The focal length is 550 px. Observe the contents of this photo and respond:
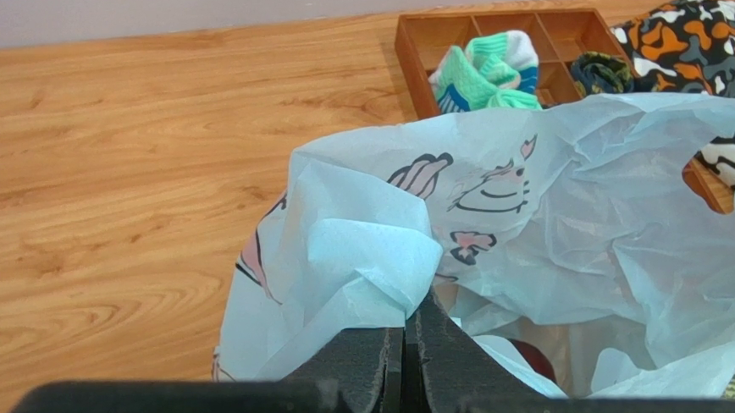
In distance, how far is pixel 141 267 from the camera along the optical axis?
49.0 cm

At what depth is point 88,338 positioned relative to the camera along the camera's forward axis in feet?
1.49

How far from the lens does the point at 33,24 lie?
60.0cm

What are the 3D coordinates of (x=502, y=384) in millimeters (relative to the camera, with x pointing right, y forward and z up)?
(20, 79, -26)

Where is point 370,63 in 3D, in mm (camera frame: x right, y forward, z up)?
(4, 651, 168)

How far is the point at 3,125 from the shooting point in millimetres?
559

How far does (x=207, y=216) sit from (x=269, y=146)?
99 mm

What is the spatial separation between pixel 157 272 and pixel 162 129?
0.527 feet

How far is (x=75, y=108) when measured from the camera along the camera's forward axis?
57.7 cm

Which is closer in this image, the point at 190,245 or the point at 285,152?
the point at 190,245

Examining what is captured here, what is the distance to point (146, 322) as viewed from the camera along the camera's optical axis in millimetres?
464

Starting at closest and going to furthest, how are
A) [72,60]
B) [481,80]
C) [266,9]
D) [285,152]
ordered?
[481,80]
[285,152]
[72,60]
[266,9]

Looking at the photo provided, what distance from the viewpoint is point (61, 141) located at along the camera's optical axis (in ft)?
1.81

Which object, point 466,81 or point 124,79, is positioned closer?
point 466,81

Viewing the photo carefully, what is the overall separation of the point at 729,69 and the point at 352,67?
470mm

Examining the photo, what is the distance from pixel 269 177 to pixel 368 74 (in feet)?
0.59

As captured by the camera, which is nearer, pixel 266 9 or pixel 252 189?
pixel 252 189

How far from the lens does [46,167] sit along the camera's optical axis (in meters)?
0.54

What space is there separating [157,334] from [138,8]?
1.190 feet

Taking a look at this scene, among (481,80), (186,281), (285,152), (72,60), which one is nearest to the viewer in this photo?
(186,281)

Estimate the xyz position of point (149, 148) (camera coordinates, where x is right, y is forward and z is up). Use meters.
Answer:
(-0.214, 0.559, 0.057)

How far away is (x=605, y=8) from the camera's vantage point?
0.76 m

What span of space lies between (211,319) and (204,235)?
82 mm
